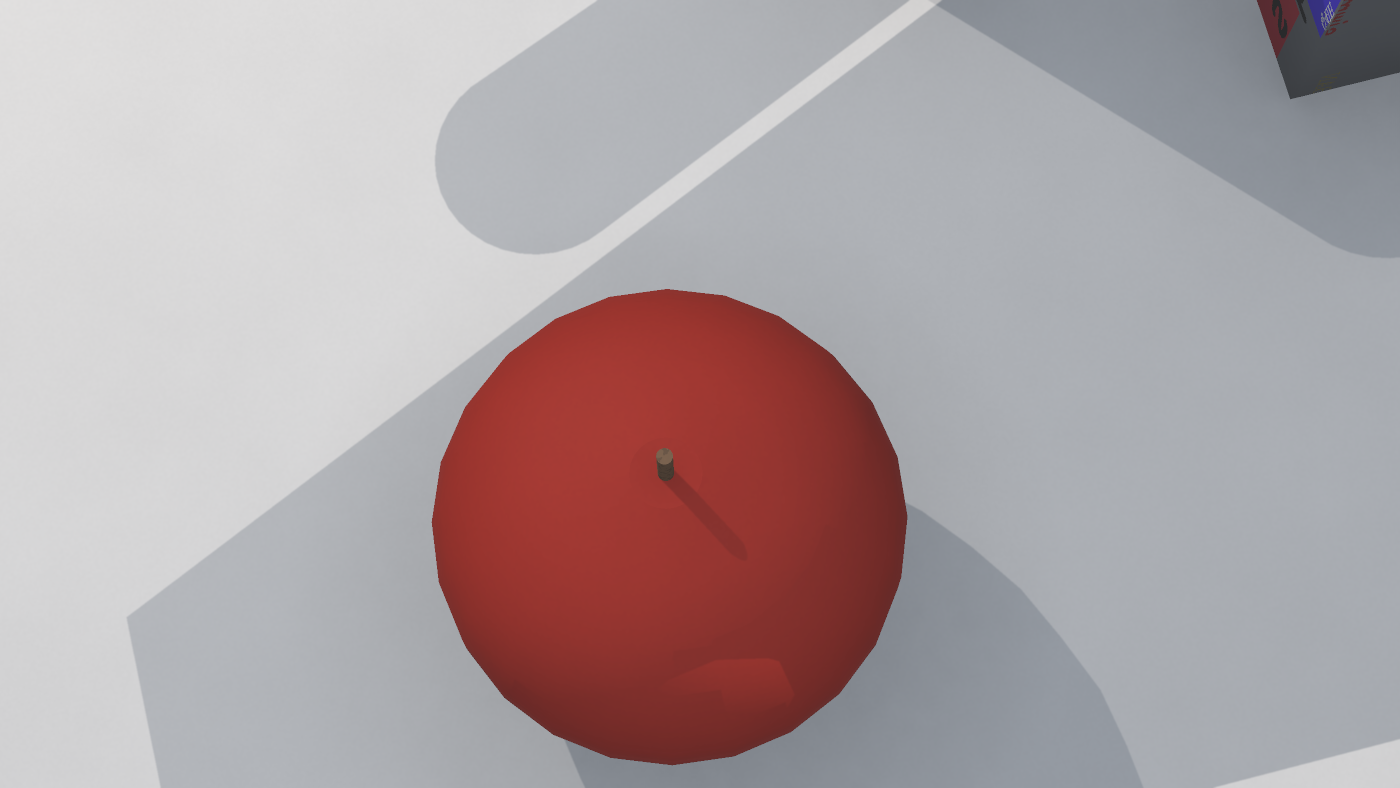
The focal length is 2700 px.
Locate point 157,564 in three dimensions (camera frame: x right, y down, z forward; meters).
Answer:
(-0.096, 0.030, 0.479)

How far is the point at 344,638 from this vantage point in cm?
47.5

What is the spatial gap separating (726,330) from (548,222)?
81 millimetres

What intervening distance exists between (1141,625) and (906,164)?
0.311 ft

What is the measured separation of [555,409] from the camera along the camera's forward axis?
41.6 cm

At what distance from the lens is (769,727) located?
1.402 ft

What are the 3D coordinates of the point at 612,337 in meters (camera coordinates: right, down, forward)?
(-0.014, -0.009, 0.422)

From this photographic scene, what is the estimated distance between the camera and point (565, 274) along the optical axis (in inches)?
19.40

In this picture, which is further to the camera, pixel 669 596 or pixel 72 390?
pixel 72 390

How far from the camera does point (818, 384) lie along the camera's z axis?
42.4 cm

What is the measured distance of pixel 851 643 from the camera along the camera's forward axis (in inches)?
16.72

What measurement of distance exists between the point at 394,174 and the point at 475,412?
3.27 inches

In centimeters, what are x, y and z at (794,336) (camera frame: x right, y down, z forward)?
(1.5, -0.9, 43.3)

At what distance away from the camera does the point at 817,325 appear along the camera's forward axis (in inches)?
19.28

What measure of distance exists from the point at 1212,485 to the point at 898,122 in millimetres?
88

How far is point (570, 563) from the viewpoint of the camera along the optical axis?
1.343 ft

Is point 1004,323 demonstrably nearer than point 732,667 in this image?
No

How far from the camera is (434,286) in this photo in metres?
0.492

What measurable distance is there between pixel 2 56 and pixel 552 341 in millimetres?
143

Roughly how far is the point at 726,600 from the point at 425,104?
0.138m

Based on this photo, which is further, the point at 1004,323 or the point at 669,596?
the point at 1004,323
